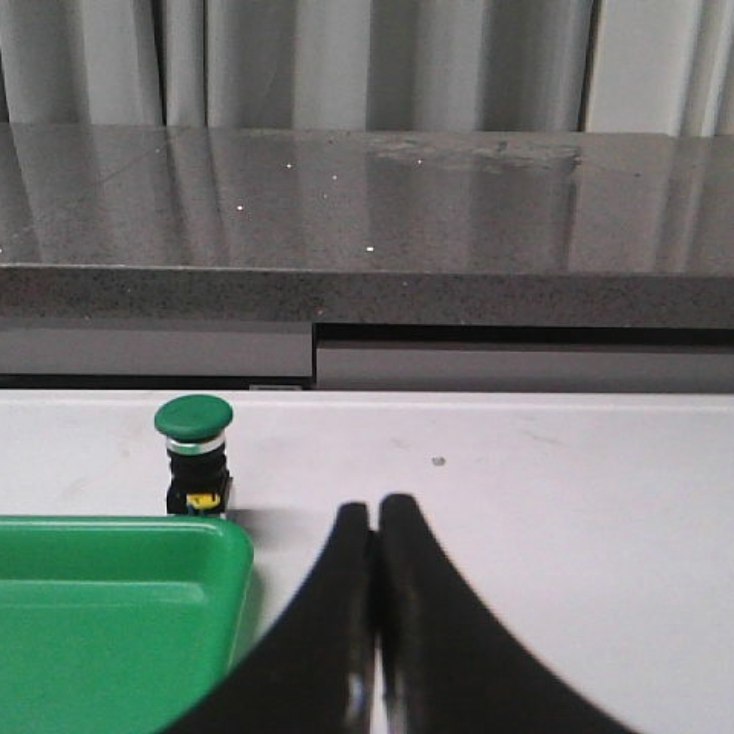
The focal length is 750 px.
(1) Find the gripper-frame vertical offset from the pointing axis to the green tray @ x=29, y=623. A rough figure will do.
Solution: down 17 centimeters
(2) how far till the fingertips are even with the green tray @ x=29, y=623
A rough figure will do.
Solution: 19 centimeters
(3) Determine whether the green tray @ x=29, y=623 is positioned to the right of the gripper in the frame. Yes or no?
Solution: no
